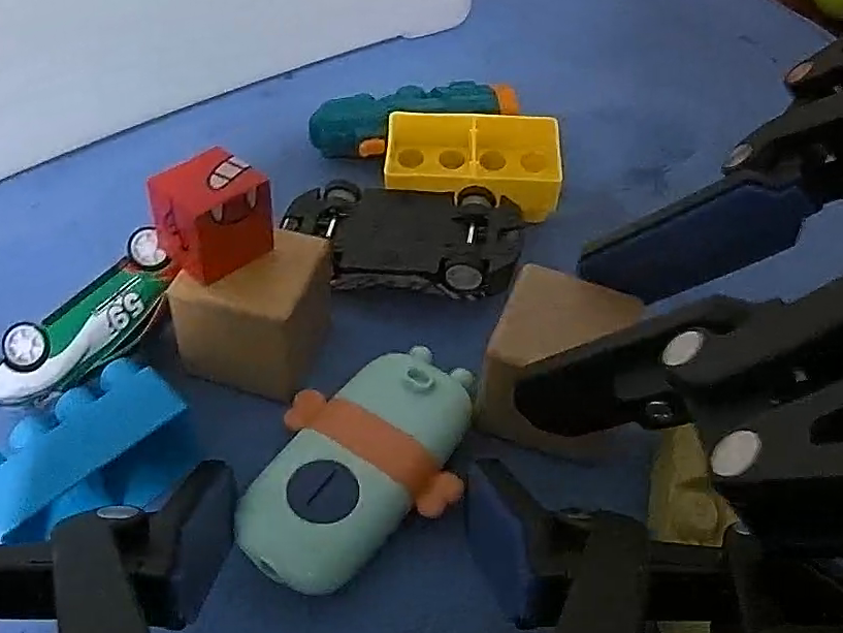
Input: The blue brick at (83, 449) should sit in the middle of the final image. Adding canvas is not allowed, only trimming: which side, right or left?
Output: Right.
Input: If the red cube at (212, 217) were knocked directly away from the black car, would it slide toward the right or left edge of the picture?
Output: Left.
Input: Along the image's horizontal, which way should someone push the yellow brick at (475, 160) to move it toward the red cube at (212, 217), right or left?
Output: Left.
